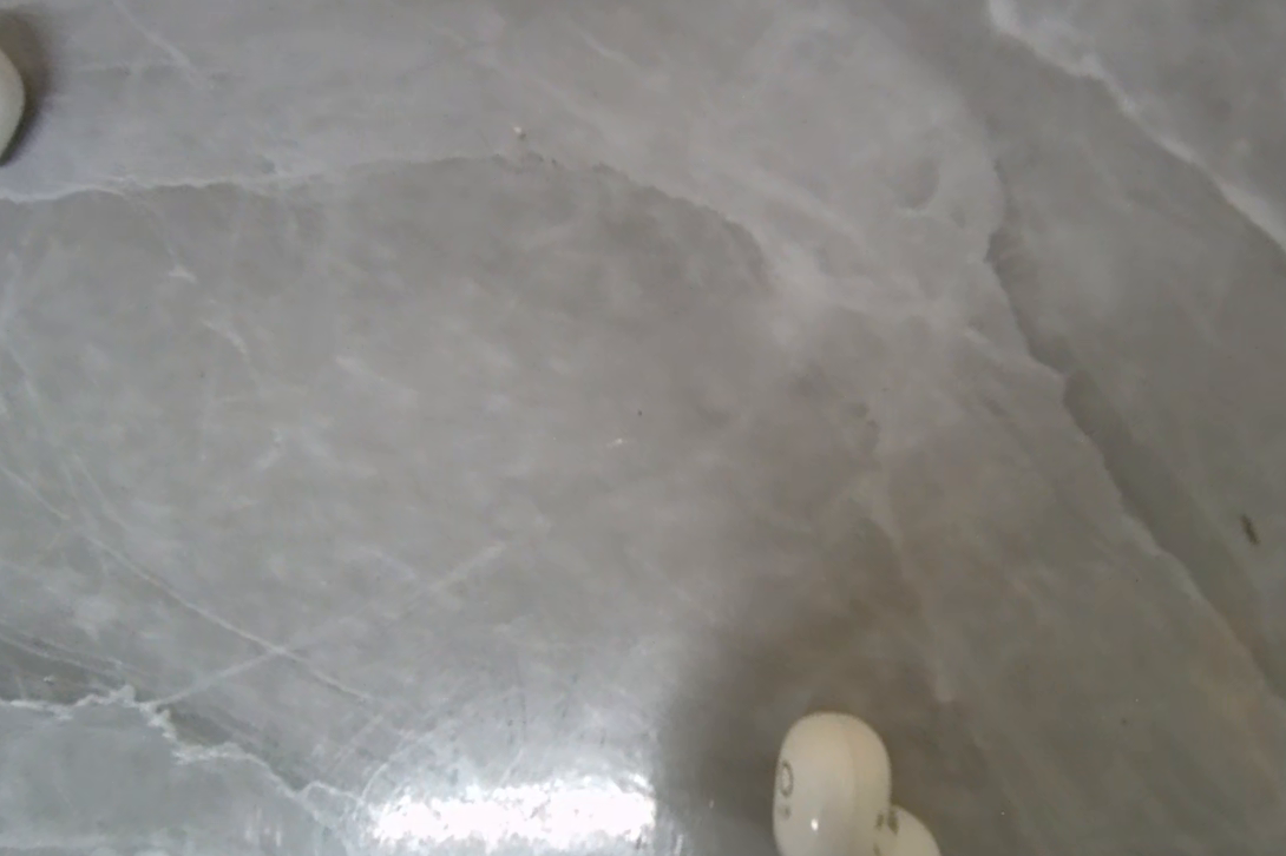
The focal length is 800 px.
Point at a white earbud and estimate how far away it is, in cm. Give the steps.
Pixel: (847, 836)
Endpoints: (781, 854), (890, 795)
Span in pixels = √((890 - 781)² + (854 - 795)²) = 124 px
Physical span ≈ 1.6 cm
Depth = focal length · physical span / span in pixels = 800 · 1.6 / 124 = 10.3 cm
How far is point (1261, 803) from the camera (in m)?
0.108
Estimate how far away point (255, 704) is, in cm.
13.0
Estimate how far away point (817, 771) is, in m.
0.103
